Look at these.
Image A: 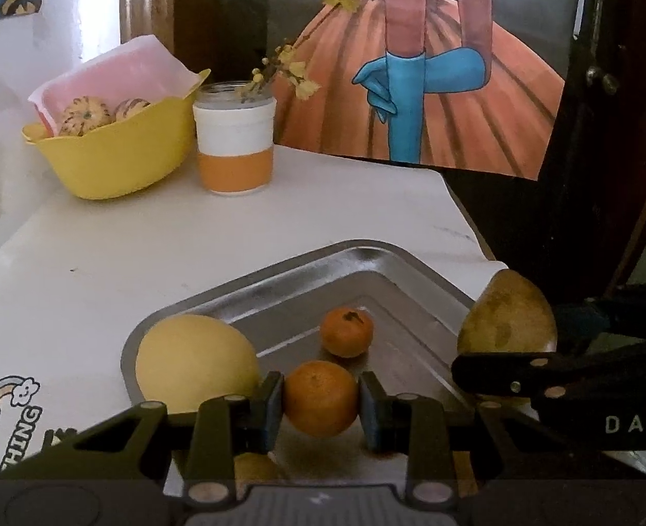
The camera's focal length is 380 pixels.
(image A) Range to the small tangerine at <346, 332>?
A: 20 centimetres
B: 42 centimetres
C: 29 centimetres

A: 20 centimetres

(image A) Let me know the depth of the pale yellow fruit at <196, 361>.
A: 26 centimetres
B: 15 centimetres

B: 15 centimetres

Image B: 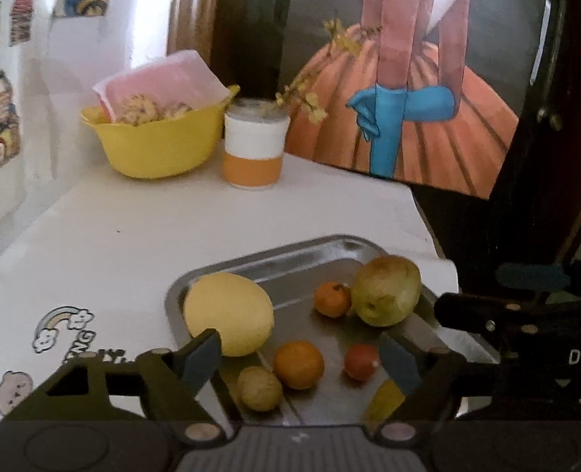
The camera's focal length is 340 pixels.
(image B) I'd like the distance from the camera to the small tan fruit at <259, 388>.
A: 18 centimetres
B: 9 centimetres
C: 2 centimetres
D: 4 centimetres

A: 18 centimetres

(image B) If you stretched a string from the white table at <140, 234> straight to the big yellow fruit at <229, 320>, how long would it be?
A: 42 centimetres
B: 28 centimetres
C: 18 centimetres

C: 18 centimetres

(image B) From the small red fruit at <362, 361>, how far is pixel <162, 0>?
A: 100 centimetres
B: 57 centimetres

B: 57 centimetres

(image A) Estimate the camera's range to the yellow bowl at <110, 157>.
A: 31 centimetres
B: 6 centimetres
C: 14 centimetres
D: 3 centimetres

A: 31 centimetres

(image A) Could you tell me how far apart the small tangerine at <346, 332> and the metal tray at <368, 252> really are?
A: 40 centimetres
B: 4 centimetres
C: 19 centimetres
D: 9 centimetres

D: 9 centimetres

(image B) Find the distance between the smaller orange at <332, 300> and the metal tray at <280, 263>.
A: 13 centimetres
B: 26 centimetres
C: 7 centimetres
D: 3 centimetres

C: 7 centimetres

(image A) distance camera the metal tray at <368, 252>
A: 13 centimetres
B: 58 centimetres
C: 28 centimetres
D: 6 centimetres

C: 28 centimetres

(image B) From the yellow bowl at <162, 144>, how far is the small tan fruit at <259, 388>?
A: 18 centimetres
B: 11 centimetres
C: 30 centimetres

C: 30 centimetres

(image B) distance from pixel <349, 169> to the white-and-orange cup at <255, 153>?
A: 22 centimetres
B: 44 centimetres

B: 44 centimetres

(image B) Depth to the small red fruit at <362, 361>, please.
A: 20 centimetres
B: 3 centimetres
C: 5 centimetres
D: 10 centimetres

A: 20 centimetres

